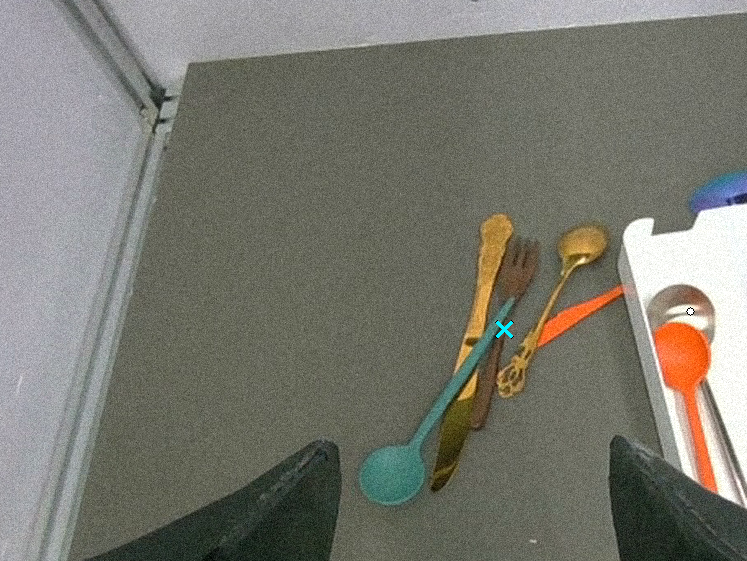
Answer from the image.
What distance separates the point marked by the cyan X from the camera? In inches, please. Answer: 18.4 in.
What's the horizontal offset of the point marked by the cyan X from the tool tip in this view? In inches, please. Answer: Right by 0.9 in.
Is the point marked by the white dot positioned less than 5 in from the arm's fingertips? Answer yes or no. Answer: No.
